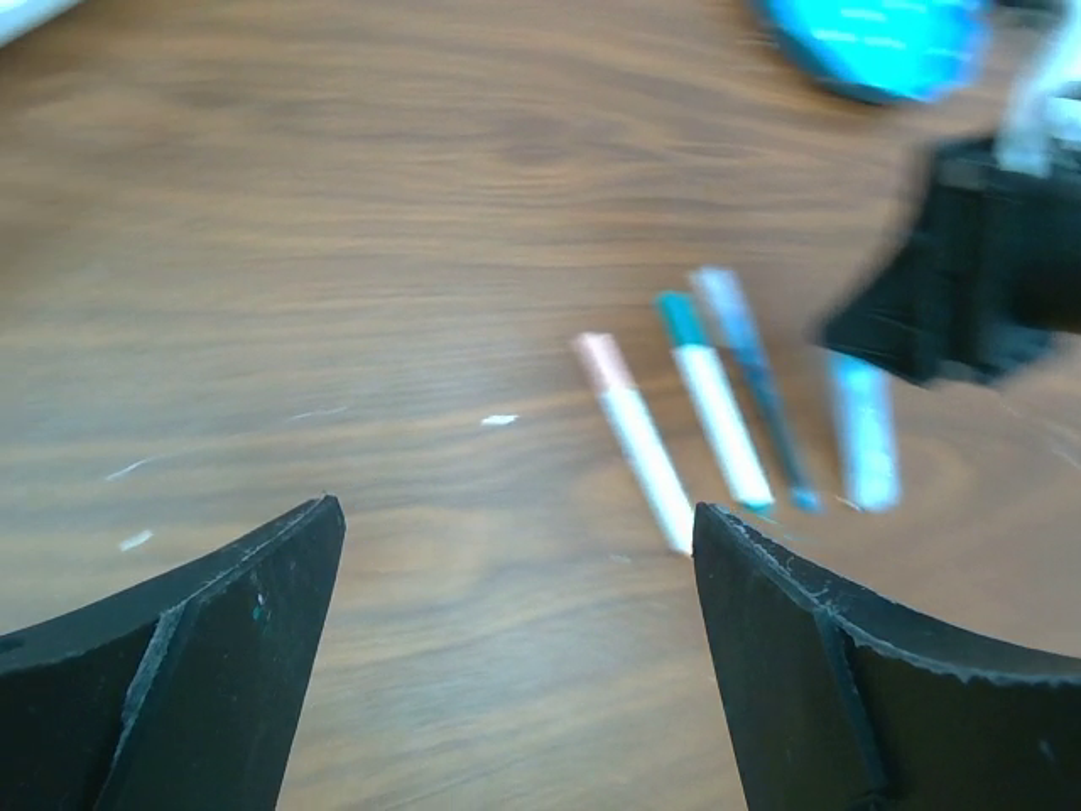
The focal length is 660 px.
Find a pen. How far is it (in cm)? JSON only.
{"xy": [718, 286], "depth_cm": 36.0}
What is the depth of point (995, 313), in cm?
24.8
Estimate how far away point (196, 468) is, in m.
0.253
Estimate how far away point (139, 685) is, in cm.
7.3
